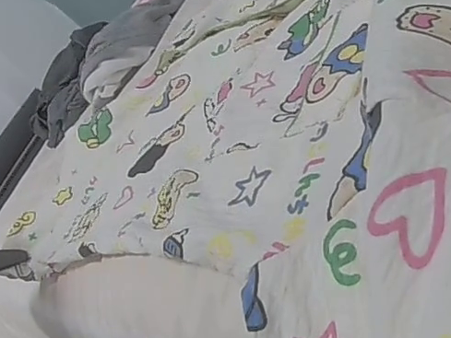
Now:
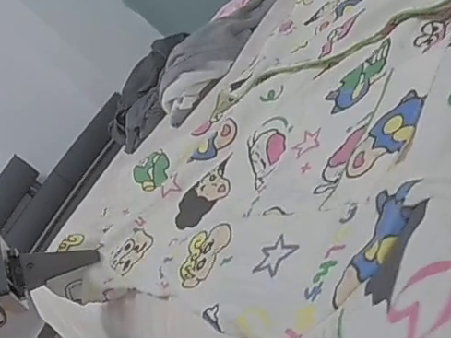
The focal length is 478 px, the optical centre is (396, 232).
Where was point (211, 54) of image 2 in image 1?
[132, 41]
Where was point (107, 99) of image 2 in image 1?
[27, 95]
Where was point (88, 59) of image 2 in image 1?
[5, 55]
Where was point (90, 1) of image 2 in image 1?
out of view
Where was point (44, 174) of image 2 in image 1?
out of view
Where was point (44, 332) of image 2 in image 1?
out of view
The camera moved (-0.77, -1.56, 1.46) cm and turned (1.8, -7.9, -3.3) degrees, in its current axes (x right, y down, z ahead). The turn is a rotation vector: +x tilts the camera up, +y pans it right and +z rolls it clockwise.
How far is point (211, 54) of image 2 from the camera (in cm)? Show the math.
In image 1: (132, 41)
Lens distortion: too large to triangulate
Depth by eye ≈ 71.0 cm
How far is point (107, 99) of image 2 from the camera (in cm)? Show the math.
In image 1: (27, 95)
Lens distortion: too large to triangulate
Depth by eye ≈ 241.1 cm
